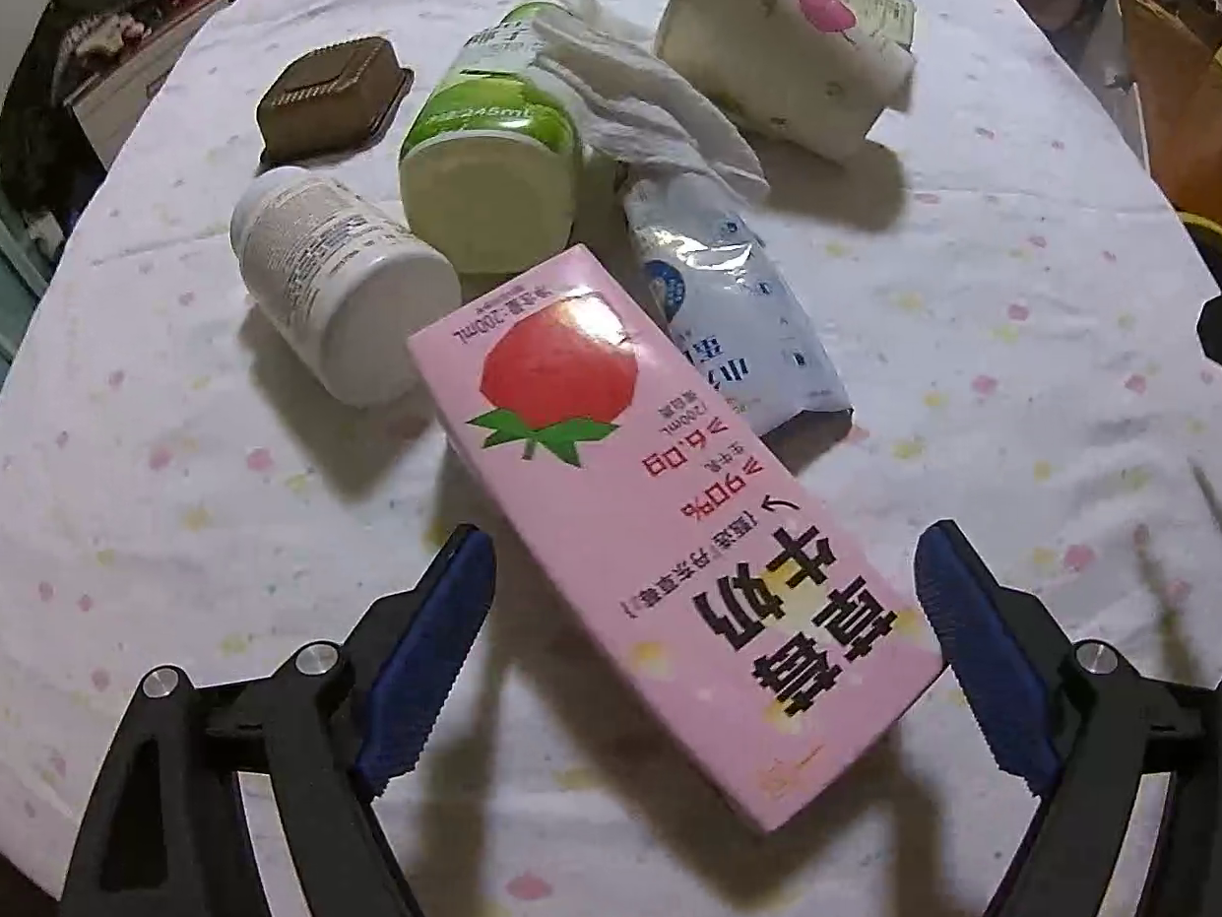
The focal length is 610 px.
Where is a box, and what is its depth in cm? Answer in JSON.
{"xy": [722, 588], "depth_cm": 10.0}
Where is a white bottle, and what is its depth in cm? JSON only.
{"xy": [345, 281], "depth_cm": 12.5}
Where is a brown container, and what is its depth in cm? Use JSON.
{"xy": [339, 95], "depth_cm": 20.4}
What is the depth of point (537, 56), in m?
0.163
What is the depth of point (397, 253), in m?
0.133
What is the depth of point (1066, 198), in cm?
23.4
